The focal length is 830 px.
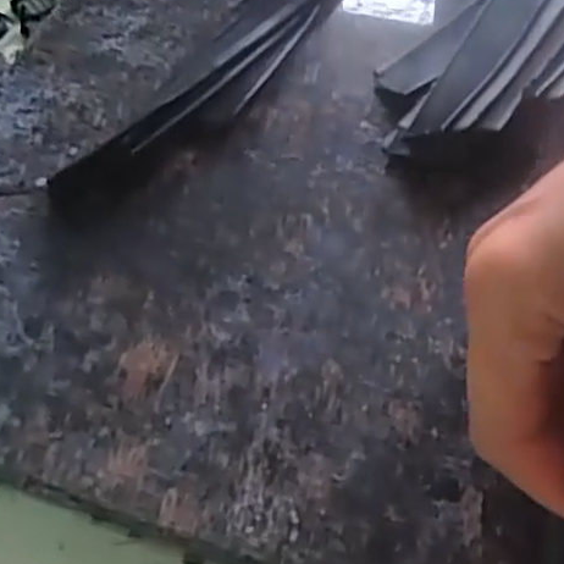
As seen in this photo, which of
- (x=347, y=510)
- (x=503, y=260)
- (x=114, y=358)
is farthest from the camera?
(x=114, y=358)

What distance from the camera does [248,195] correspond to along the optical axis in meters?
0.319

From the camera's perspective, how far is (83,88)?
0.353 m

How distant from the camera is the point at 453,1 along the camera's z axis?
35.6 cm

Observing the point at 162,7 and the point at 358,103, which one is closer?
the point at 358,103

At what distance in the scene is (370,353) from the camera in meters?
0.281

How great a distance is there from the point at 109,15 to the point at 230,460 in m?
0.216

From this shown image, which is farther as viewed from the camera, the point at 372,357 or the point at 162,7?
the point at 162,7

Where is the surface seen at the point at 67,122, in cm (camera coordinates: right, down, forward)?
(-8.8, -6.6, 34.4)

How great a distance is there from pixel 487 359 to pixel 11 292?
0.176 m

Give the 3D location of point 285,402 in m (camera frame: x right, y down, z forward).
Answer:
(0.001, 0.039, 0.275)

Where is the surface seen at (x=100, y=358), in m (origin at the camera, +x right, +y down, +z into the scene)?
(-0.061, 0.026, 0.288)

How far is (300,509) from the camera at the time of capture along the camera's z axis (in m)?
0.256

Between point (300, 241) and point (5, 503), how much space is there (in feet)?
0.441

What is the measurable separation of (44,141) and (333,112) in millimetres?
118

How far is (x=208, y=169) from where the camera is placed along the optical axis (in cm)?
32.5

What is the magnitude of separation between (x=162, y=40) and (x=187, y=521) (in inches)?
8.21

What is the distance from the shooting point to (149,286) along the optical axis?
30.1cm

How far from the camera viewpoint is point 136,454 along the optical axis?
10.61 inches

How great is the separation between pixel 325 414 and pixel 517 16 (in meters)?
0.174

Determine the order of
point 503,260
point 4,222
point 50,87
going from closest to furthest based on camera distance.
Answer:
1. point 503,260
2. point 4,222
3. point 50,87

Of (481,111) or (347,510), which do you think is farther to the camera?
(481,111)

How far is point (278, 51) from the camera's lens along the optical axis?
347mm
